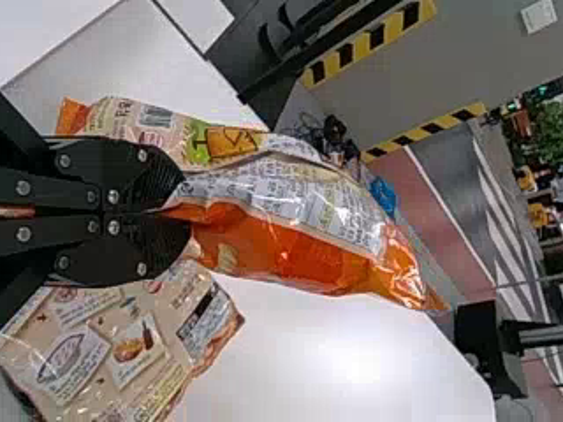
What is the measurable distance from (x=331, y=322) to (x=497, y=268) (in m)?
5.00

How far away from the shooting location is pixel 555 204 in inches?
287.07

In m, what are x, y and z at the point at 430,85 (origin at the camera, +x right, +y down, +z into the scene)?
(0.814, -0.690, 2.030)

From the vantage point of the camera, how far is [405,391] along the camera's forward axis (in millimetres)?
628

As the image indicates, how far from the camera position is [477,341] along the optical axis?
2629 mm

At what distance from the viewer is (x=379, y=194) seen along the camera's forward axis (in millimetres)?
2413

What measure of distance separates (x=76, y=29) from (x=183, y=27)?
4.709 ft

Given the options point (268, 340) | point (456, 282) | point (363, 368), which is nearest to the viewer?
point (268, 340)

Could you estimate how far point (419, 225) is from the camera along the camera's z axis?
2.96 m

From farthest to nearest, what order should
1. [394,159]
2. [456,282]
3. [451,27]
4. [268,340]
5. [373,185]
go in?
[456,282] > [394,159] > [373,185] > [451,27] > [268,340]

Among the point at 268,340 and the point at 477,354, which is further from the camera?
the point at 477,354

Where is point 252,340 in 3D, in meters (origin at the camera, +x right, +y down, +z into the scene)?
(-0.031, 0.139, 0.413)

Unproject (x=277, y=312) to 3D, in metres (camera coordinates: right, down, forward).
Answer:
(-0.005, 0.119, 0.452)

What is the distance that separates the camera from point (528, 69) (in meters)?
1.82

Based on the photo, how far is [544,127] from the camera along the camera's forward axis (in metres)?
6.71

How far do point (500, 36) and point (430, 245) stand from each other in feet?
5.70

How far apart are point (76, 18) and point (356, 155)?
210.1cm

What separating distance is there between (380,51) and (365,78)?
0.561ft

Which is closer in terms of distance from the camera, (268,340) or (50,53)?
(50,53)

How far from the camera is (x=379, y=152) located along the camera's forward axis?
94.87 inches

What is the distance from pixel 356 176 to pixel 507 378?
1767mm

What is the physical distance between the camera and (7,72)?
263 millimetres

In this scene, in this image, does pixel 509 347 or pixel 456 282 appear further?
pixel 456 282
